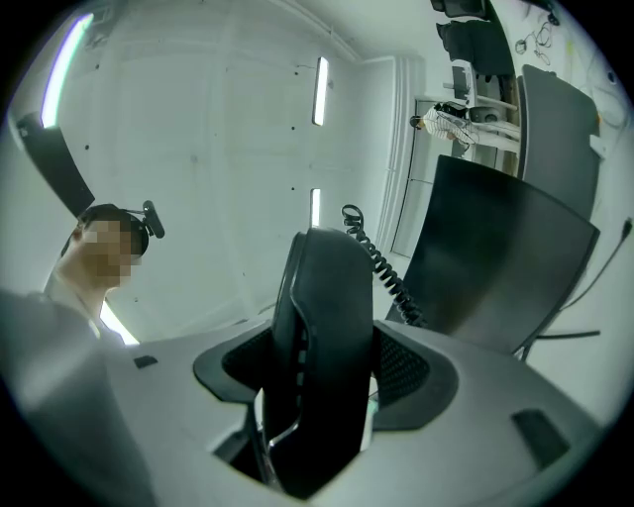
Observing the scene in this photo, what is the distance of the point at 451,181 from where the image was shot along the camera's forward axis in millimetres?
190

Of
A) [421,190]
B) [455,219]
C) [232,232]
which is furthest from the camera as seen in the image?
[421,190]

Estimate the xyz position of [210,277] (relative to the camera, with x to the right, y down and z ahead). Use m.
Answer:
(-1.728, 0.439, 2.066)

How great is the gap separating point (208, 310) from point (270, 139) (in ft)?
10.00

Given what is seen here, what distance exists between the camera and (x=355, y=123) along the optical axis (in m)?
2.61

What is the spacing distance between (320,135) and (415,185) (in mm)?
2237

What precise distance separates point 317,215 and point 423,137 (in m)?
2.71

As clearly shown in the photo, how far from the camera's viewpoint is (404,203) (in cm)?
304.5

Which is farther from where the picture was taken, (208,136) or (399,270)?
(399,270)

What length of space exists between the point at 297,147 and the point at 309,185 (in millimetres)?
786

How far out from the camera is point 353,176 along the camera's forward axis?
3211 millimetres

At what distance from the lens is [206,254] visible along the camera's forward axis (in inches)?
75.60

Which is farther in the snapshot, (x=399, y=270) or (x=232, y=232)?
(x=399, y=270)

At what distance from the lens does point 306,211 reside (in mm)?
3131

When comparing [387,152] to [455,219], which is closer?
[455,219]

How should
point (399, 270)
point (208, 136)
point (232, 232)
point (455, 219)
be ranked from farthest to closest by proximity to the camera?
1. point (399, 270)
2. point (232, 232)
3. point (208, 136)
4. point (455, 219)

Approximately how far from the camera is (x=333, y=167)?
312.7 centimetres

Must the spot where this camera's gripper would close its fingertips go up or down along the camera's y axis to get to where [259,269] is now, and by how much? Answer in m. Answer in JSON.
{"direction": "down", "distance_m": 0.320}

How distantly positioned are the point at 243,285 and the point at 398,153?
380.5 centimetres

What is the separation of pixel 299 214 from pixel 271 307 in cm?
218.1

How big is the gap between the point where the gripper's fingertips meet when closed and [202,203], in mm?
2296

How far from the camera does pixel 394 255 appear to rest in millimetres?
3542

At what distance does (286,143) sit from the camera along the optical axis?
7.148 feet

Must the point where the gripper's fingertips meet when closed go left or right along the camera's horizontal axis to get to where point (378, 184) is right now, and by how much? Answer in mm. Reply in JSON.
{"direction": "right", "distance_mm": 1288}

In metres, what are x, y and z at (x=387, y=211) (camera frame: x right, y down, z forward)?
(1.435, -0.812, 2.917)

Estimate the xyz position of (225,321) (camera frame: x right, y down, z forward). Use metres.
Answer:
(-1.846, 1.404, 2.515)

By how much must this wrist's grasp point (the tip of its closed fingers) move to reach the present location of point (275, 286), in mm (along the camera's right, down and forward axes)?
(-952, 758, 3106)
